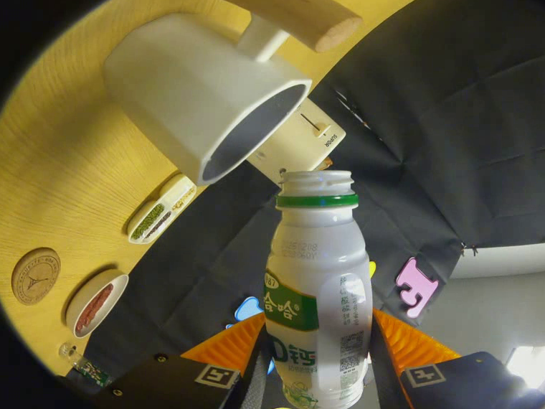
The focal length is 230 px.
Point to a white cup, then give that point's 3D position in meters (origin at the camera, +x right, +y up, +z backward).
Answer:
(204, 95), at (-0.035, 0.059, -0.099)

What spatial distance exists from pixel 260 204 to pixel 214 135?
2.574 ft

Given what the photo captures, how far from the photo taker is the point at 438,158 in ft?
3.22

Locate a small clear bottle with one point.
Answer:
(84, 364)

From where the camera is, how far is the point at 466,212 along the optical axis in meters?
1.10

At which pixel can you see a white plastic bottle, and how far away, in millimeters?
(318, 289), 92 millimeters

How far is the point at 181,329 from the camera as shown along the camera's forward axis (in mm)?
691

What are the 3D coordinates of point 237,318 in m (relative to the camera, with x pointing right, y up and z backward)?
(-0.149, -0.469, -0.768)

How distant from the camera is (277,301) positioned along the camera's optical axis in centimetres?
10.2

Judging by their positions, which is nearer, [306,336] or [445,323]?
[306,336]

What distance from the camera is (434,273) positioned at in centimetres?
116.5

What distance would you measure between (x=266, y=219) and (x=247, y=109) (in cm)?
79.3

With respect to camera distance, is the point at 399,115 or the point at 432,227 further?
the point at 432,227

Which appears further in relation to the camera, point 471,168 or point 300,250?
point 471,168

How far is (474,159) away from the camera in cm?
83.5

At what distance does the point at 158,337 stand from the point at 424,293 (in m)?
1.44

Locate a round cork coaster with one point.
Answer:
(35, 275)

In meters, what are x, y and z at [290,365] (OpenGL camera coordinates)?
(0.004, -0.100, -0.100)

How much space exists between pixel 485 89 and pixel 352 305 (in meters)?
1.06

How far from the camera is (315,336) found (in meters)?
0.09

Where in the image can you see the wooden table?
(53, 160)

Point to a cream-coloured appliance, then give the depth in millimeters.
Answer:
[300,142], 416 millimeters

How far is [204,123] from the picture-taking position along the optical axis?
0.10 metres
